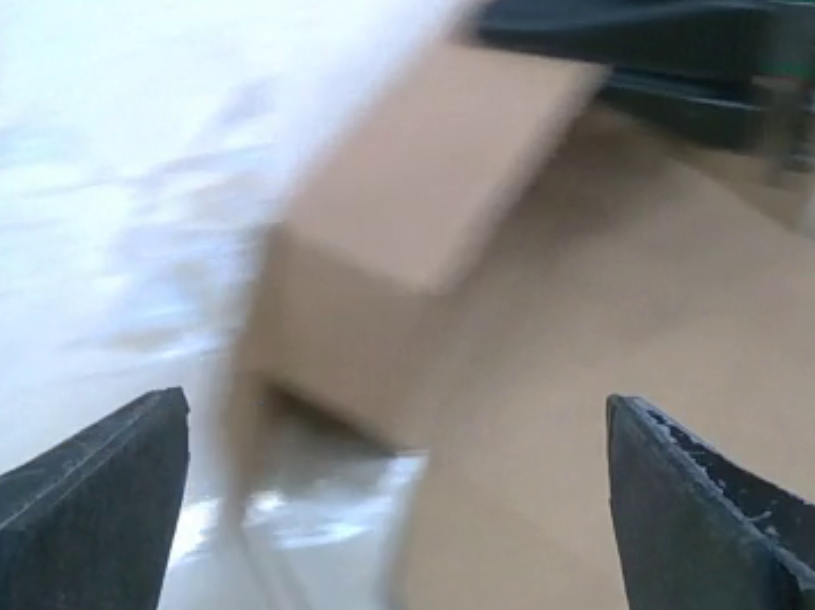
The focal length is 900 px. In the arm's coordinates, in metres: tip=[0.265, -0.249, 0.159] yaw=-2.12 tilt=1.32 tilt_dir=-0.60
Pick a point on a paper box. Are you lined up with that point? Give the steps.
Paper box: pixel (503, 257)
Where the gripper would land if lowered straight down: (312, 556)
Offset right in the picture ≈ 0.065 m
Offset up in the picture ≈ 0.111 m
Picture right, in the arm's axes = (cos(yaw), sin(yaw)) = (cos(-2.12), sin(-2.12)) = (-0.522, -0.853)
Picture up, in the arm's axes = (-sin(yaw), cos(yaw)) = (0.853, -0.522)
Move = offset right × picture right + offset up × picture up = 0.065 × (-0.522, -0.853) + 0.111 × (0.853, -0.522) = (0.061, -0.113) m
New position = tip + move = (0.265, -0.249) + (0.061, -0.113) = (0.326, -0.362) m
Distance to move = √(0.061² + (-0.113)²) = 0.128 m
Lined up (within 0.02 m)? 0.128 ≥ 0.02, so no
